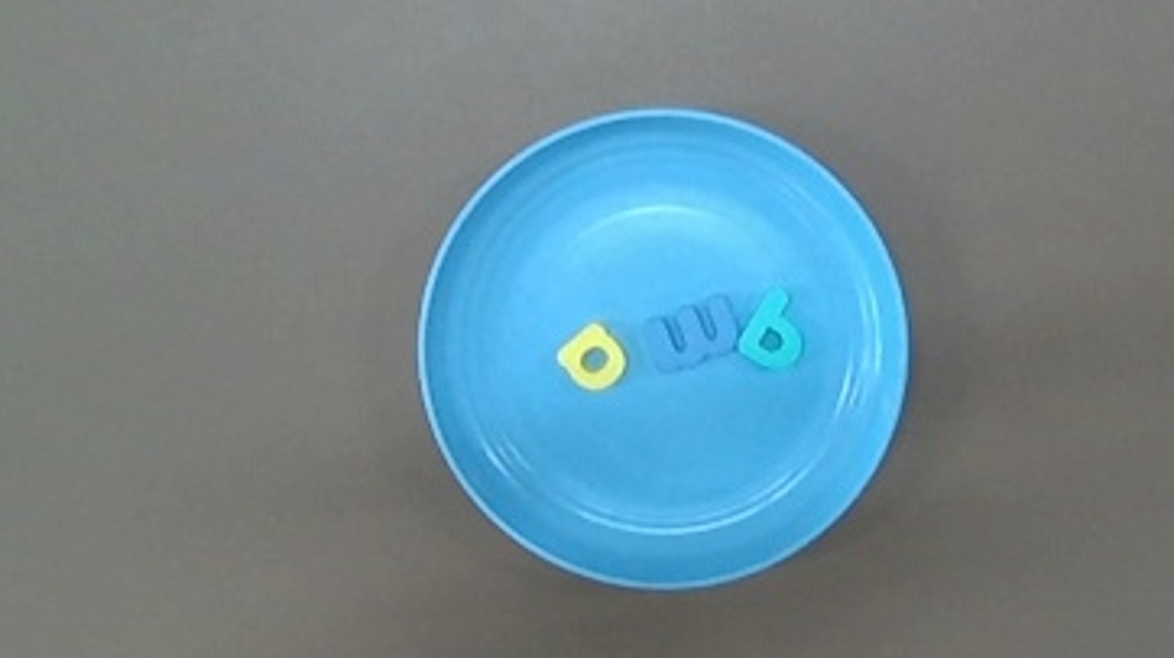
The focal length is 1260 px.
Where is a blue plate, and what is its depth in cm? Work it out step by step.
Pixel: (663, 306)
Opposite edges: (419, 350), (906, 350)
Apparent size = 906 - 419 = 487 px
Actual size ≈ 19.8 cm
Distance = focal length × actual size / apparent size = 1260 × 19.8 / 487 = 51.2 cm
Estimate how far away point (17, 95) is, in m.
0.510
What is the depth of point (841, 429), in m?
0.529
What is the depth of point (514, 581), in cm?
55.2
